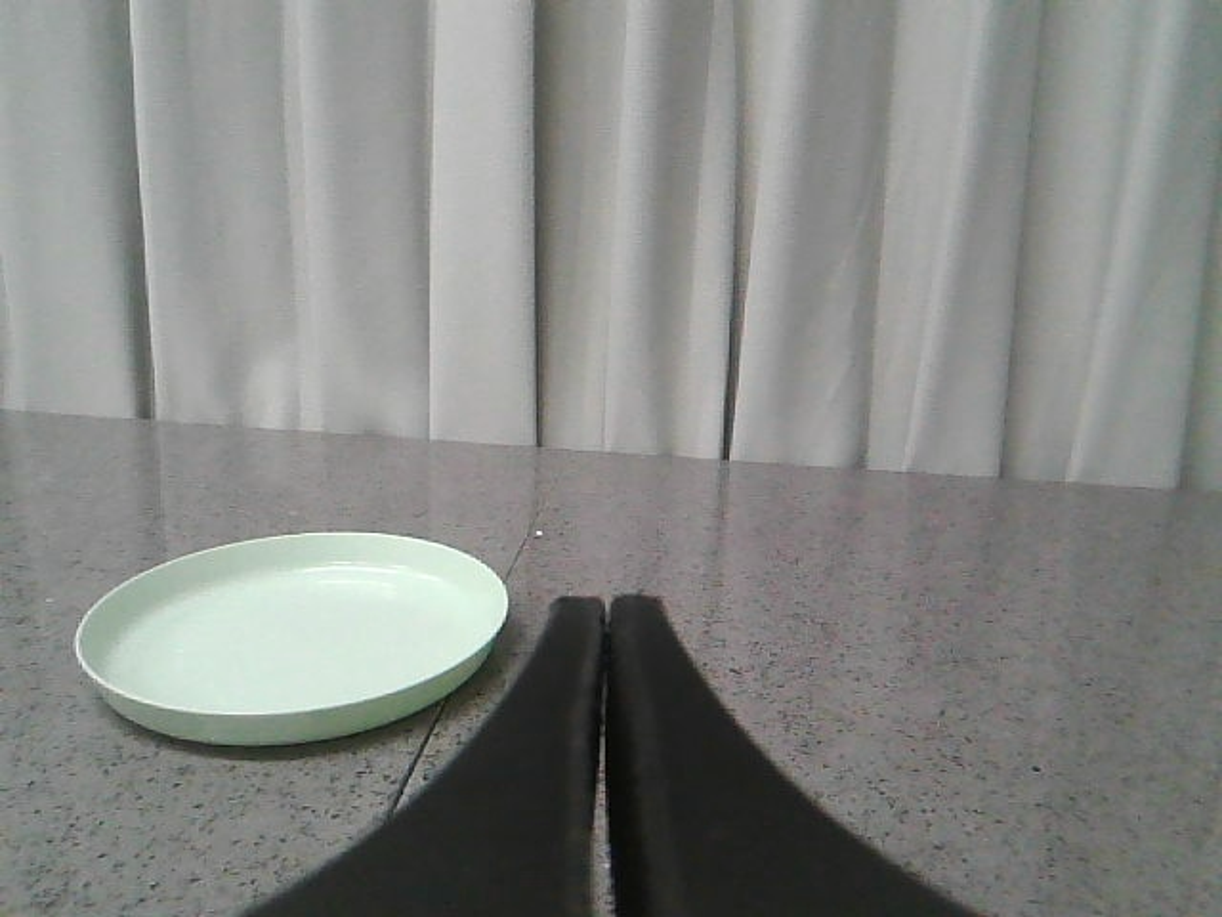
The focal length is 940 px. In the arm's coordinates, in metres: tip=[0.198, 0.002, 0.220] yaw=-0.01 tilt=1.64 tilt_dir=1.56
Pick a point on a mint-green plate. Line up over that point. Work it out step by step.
Mint-green plate: at (291, 639)
Where the gripper would land: below the image
Gap right in the image ≈ -0.139 m
Gap up in the image ≈ 0.295 m
Image right, in the arm's axes = (cos(yaw), sin(yaw)) = (cos(-0.01), sin(-0.01)) = (1.000, -0.010)
Image up, in the arm's axes = (-sin(yaw), cos(yaw)) = (0.010, 1.000)
Move = gap right × image right + gap up × image up = -0.139 × (1.000, -0.010) + 0.295 × (0.010, 1.000) = (-0.136, 0.296) m
New position = tip + move = (0.198, 0.002) + (-0.136, 0.296) = (0.062, 0.298) m
Distance to move = √((-0.136)² + 0.296²) = 0.326 m
Lined up before moving (within 0.02 m)? 0.326 ≥ 0.02, so no
